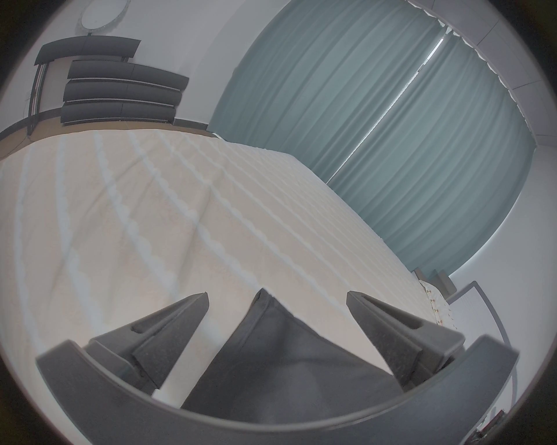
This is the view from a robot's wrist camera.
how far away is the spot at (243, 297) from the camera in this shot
16.0 centimetres.
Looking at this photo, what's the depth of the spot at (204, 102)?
140.5 centimetres.
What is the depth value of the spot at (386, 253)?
77.3 centimetres.
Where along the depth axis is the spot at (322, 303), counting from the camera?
22.1 centimetres.
